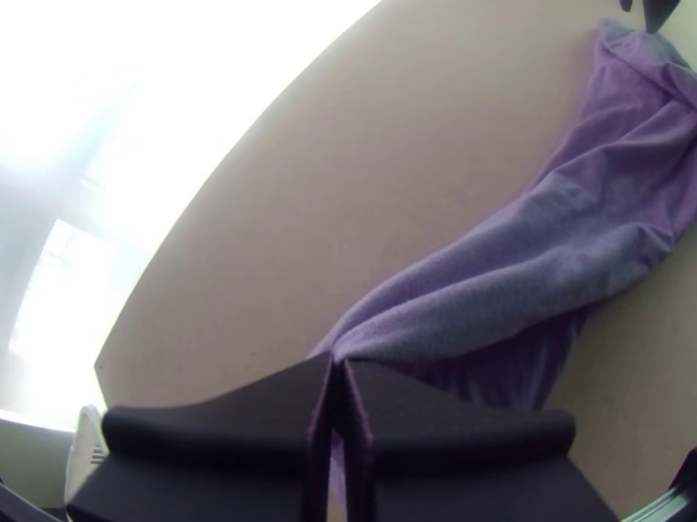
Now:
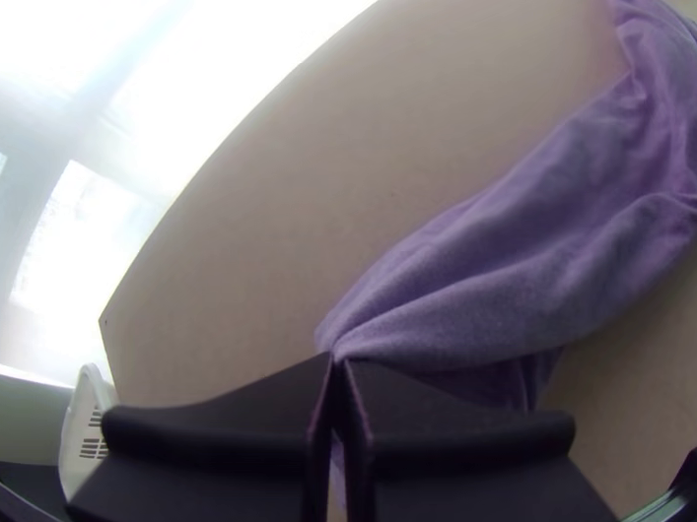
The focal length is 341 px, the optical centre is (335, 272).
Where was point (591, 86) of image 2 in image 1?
[506, 110]
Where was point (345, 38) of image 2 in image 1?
[290, 92]
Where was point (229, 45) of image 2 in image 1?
[190, 105]
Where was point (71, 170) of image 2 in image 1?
[58, 228]
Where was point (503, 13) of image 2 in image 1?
[428, 50]
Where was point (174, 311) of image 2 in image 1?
[160, 351]
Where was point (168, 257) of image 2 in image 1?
[151, 304]
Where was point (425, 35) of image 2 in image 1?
[357, 83]
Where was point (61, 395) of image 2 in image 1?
[64, 439]
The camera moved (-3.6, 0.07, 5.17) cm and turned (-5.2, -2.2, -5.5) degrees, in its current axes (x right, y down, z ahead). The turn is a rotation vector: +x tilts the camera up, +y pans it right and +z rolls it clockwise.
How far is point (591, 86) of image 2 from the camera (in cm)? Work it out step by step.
In image 1: (506, 110)
Lens distortion: too large to triangulate
Estimated depth ≈ 21.0 cm
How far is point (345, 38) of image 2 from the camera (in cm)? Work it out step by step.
In image 1: (290, 92)
Lens distortion: too large to triangulate
Estimated depth ≈ 37.6 cm
